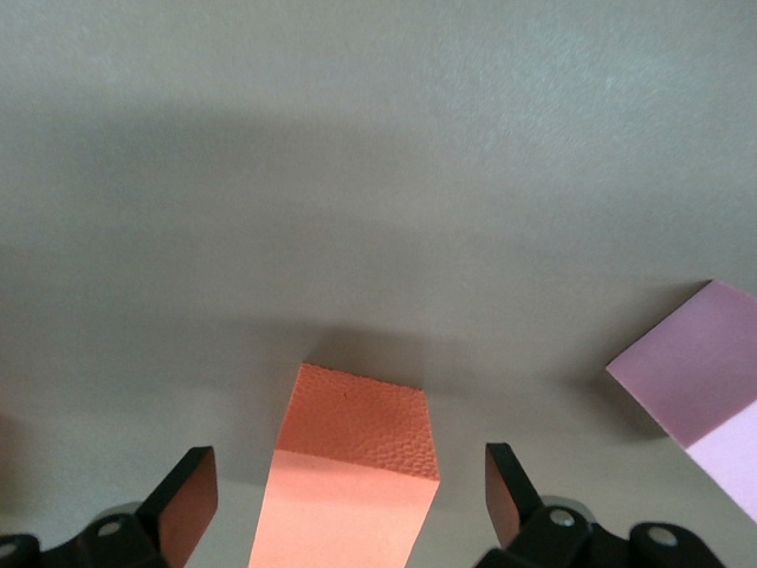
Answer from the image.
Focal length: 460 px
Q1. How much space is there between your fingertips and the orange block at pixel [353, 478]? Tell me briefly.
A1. 9mm, roughly.

